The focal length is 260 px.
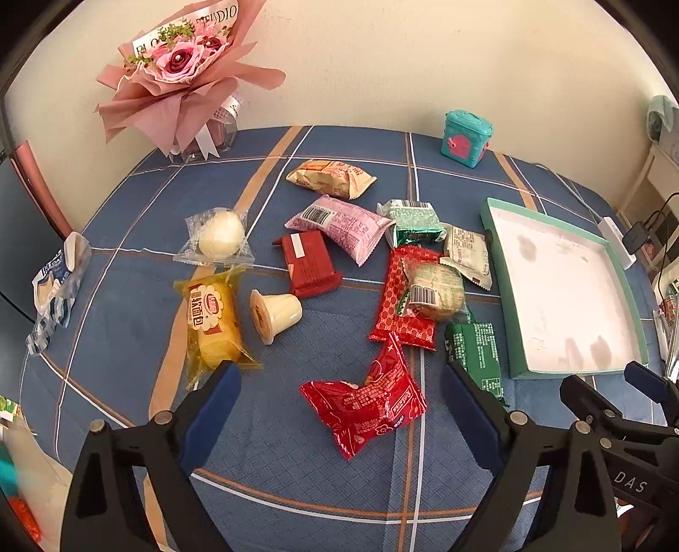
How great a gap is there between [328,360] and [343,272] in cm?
9.2

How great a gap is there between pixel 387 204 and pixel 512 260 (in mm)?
169

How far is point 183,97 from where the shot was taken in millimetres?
269

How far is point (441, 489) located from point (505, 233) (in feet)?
1.01

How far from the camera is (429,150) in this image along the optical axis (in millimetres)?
405

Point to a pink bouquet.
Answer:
(178,80)

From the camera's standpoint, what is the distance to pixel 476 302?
24.2 centimetres

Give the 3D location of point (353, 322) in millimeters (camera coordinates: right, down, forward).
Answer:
(14, 28, 233)

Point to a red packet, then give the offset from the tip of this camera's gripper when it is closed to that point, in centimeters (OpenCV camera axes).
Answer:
[364,403], offset (1.6, 3.4, 2.0)

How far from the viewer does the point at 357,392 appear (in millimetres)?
153

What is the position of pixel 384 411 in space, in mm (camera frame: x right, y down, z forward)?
(29, 75, 150)

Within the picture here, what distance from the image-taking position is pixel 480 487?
14.6cm

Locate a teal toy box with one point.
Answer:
[464, 138]

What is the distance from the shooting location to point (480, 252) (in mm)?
253

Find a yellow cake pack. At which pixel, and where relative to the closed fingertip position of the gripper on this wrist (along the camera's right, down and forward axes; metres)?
(210, 322), offset (-0.097, -0.011, 0.051)

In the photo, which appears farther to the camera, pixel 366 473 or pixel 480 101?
pixel 480 101

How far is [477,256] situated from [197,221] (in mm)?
312

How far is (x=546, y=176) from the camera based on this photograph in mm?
398

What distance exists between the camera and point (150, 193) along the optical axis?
0.37 m

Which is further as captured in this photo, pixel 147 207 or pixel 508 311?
pixel 147 207

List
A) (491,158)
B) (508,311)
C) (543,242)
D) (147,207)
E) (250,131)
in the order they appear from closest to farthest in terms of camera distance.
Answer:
1. (508,311)
2. (543,242)
3. (147,207)
4. (491,158)
5. (250,131)

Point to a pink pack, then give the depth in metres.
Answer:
(339, 224), 0.248 metres

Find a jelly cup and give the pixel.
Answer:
(276, 312)
